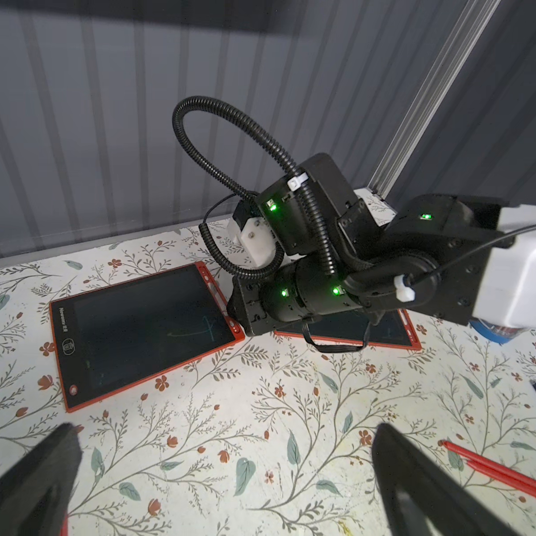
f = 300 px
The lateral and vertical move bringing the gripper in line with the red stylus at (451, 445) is 10.6 in right and 9.8 in down.
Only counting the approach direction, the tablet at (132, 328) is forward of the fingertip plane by 9.9 in.
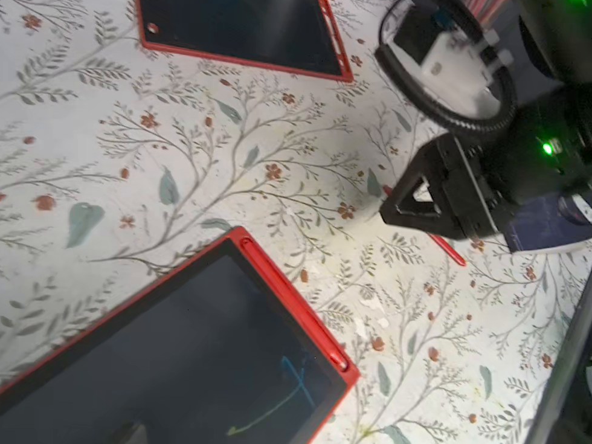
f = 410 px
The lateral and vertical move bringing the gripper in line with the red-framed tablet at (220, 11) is 5.0 in left and 2.7 in up.
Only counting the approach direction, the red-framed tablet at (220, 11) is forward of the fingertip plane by 15.7 in.
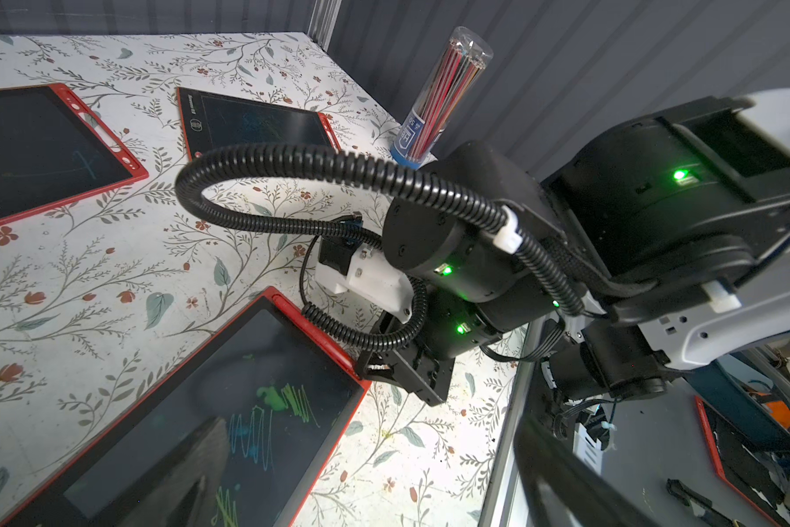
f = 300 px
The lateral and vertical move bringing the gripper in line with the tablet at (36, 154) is 12.2 in left and 1.9 in up.
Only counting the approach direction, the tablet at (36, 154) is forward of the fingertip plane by 8.9 in.
